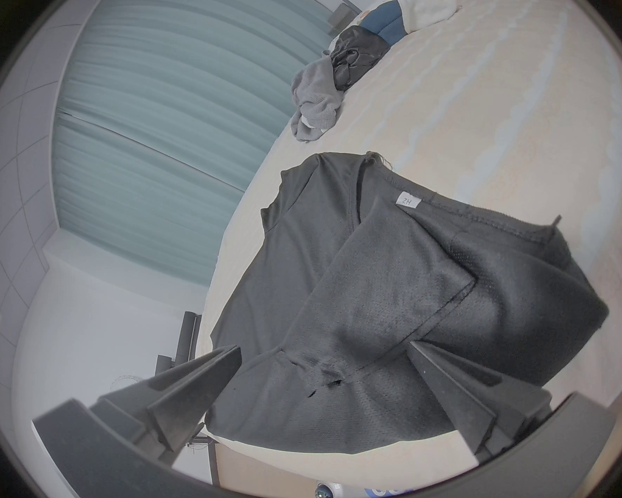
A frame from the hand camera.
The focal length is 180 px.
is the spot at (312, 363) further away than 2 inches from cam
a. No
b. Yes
b. Yes
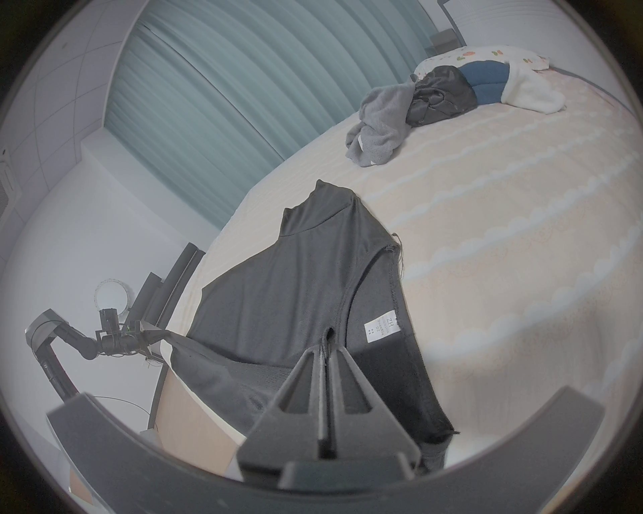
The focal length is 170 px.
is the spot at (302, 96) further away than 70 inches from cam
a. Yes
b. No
b. No
